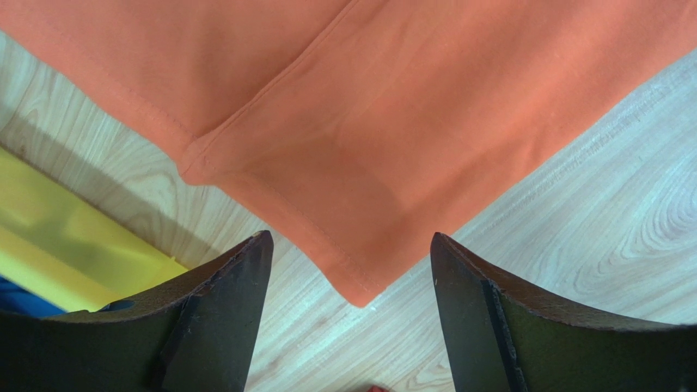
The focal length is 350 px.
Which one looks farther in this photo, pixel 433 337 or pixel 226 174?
pixel 433 337

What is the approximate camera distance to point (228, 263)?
0.105 m

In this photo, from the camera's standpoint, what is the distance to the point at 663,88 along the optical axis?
0.153 m

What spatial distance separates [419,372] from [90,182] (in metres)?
0.235

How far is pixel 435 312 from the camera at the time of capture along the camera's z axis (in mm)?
216

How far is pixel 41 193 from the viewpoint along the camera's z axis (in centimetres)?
18.3

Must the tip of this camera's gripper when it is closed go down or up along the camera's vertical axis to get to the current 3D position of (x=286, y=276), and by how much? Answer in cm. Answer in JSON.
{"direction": "down", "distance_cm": 2.8}

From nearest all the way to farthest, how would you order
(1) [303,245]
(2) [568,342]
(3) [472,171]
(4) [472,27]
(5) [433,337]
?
(2) [568,342]
(4) [472,27]
(3) [472,171]
(1) [303,245]
(5) [433,337]

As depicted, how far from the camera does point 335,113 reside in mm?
169

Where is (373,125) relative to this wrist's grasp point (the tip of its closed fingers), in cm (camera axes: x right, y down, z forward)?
(1.1, -5.5, 2.1)

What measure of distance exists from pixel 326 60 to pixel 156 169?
110 millimetres

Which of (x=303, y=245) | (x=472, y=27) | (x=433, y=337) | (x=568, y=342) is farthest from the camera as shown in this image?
(x=433, y=337)

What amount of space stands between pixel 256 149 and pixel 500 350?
0.143 metres

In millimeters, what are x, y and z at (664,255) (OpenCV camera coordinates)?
(167, 30, 188)

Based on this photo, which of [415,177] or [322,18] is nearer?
[322,18]

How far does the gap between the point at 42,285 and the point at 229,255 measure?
0.098m

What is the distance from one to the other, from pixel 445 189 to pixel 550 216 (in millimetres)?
57

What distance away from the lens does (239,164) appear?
0.603ft

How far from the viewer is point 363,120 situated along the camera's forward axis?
17.0 centimetres

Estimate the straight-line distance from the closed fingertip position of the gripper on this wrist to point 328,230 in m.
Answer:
0.049

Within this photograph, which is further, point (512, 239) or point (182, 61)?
point (512, 239)

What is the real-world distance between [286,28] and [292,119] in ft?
0.133

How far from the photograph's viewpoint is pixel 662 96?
155mm

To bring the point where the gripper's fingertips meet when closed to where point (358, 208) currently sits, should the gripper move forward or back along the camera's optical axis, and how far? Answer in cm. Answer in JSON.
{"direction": "forward", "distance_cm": 4.1}

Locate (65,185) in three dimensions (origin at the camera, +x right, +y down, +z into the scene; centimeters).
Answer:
(-16.4, -0.8, 19.9)

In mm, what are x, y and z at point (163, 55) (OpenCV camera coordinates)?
(-90, -68, 165)

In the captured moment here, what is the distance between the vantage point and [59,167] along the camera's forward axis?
0.194 metres
